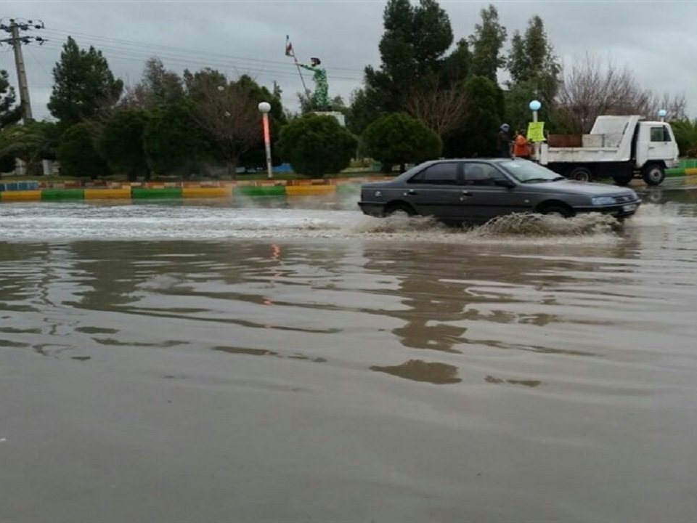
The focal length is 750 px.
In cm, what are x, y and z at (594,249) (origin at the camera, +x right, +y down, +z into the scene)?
(304, -15, 926)

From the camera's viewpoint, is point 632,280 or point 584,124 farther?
point 584,124

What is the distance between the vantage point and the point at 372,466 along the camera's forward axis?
3227 millimetres

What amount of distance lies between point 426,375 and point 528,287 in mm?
2872

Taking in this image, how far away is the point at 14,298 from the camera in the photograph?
723 cm

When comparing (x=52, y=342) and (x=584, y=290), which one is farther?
(x=584, y=290)

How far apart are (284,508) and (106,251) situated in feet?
28.0

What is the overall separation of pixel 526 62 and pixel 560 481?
1731 inches

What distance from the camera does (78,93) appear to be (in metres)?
38.4

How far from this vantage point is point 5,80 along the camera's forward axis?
48.4m

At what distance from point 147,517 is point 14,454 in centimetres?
101

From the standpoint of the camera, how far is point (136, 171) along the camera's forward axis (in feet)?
100

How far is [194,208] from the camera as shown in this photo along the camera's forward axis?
721 inches

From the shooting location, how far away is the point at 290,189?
23513mm

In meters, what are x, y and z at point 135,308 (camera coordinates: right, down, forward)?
(-1.87, 0.41, 6.61)

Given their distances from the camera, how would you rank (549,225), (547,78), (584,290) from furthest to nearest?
(547,78), (549,225), (584,290)

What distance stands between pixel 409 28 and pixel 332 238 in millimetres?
23049

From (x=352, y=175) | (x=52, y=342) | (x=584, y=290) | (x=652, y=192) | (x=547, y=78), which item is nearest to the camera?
(x=52, y=342)

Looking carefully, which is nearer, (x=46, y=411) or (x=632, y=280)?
(x=46, y=411)

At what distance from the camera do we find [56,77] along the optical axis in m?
38.3

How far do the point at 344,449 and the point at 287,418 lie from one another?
0.48 metres

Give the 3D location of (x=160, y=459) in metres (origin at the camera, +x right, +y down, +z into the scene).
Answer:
(-0.84, 0.89, 3.39)

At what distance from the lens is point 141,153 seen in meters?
29.7
